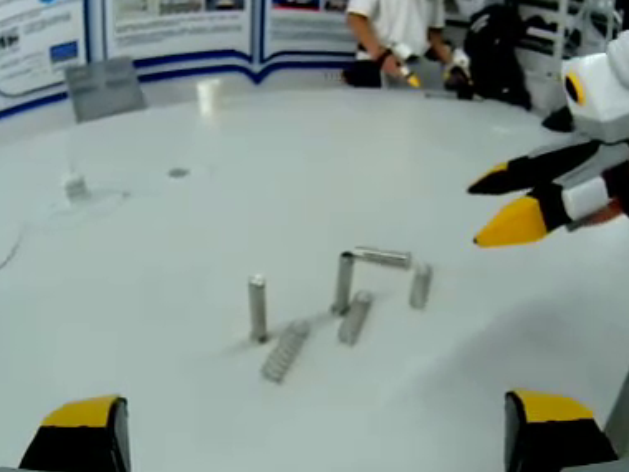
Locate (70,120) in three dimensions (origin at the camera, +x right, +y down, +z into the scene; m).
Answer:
(-1.492, -0.708, 1.687)

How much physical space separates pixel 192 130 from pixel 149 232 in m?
0.435

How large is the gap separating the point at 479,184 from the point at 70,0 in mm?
2235

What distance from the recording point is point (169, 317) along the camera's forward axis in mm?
277

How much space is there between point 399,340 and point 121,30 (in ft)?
7.208

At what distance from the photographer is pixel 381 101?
1131mm

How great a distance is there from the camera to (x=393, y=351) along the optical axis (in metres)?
0.260

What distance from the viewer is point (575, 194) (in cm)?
16.0

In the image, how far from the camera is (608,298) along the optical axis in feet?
1.010

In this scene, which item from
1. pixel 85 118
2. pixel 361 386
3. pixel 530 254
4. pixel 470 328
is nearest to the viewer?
pixel 361 386

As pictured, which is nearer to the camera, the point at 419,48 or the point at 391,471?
the point at 391,471

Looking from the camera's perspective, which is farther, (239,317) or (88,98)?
(88,98)

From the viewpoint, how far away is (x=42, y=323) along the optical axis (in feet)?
0.805

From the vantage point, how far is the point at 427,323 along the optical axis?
0.939ft

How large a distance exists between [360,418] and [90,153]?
0.712 m

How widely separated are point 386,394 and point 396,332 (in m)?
0.064

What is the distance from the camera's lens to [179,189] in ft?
1.573

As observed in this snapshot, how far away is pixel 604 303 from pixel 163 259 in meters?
0.502

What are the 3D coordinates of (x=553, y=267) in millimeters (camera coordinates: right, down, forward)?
(294, 39, 359)

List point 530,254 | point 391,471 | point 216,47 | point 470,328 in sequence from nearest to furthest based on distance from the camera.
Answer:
point 391,471 → point 470,328 → point 530,254 → point 216,47

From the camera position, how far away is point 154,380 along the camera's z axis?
0.726 ft

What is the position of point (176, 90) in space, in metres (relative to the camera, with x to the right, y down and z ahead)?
(-0.883, -0.933, 1.990)
